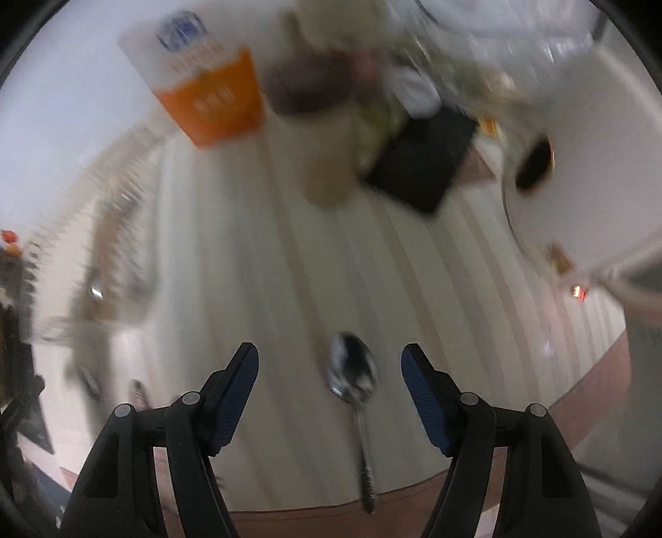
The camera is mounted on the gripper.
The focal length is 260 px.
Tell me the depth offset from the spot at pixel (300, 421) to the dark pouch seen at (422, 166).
1.2 inches
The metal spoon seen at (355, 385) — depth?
6.4 inches
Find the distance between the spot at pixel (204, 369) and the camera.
6.9 inches
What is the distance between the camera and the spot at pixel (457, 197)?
7.2 inches
